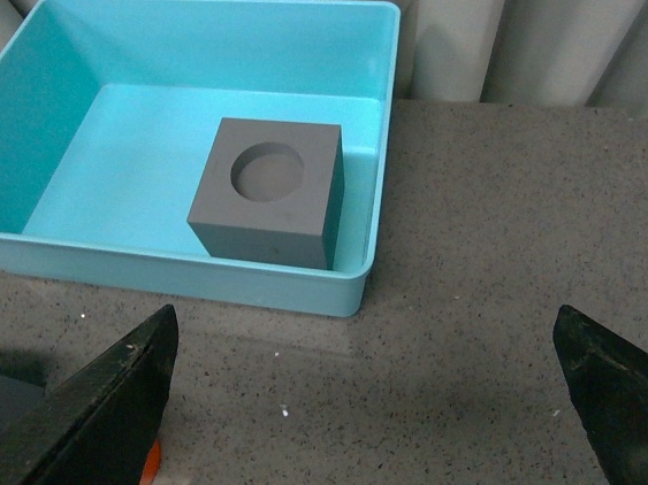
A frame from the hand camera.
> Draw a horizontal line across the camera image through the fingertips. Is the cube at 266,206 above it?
yes
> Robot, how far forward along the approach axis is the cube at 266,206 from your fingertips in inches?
7 inches
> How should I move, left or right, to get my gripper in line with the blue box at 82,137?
left
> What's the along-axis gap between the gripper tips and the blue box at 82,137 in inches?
14 inches
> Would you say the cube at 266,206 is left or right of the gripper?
left
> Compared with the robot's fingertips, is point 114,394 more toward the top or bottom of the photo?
bottom
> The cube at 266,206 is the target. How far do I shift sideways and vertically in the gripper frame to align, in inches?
left by 2 inches / down by 3 inches
